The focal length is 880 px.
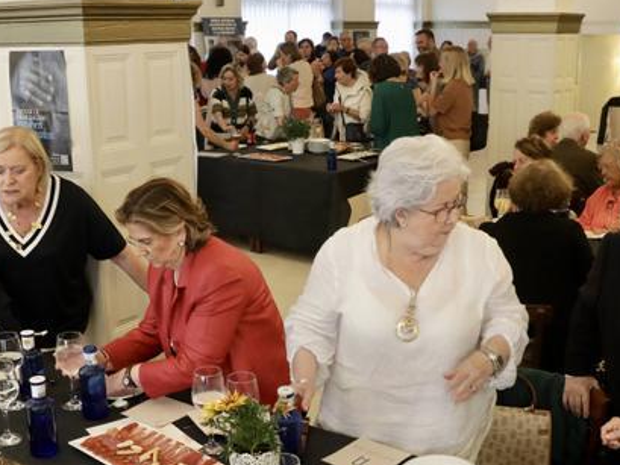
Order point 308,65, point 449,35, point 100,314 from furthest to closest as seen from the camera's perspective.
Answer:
point 449,35, point 308,65, point 100,314

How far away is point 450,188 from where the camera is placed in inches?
96.1

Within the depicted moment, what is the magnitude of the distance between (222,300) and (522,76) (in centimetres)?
688

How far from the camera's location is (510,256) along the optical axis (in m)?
4.00

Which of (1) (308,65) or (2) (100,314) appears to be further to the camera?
(1) (308,65)

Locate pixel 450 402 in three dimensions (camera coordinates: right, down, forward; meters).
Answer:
(0.40, 0.48, 2.50)

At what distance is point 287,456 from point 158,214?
3.34ft

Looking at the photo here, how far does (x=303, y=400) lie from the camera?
96.2 inches

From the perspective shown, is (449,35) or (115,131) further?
(449,35)

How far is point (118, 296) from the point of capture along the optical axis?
518 cm

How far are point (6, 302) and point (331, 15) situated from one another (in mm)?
15892

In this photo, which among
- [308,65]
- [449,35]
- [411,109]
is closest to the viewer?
[411,109]

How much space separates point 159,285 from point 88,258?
3.49ft

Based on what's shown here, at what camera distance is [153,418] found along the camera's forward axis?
2546 millimetres

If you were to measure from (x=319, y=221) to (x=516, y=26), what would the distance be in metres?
3.30

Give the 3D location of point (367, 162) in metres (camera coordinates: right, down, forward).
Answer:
(0.47, -0.57, 7.33)

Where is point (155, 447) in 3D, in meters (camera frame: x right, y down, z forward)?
(-0.41, 0.57, 2.32)

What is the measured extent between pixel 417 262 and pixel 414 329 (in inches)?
7.9

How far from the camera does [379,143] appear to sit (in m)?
8.35

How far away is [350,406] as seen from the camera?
2.57m

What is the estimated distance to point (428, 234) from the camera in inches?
97.0

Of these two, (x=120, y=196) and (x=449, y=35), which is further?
(x=449, y=35)

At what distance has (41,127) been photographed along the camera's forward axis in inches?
196
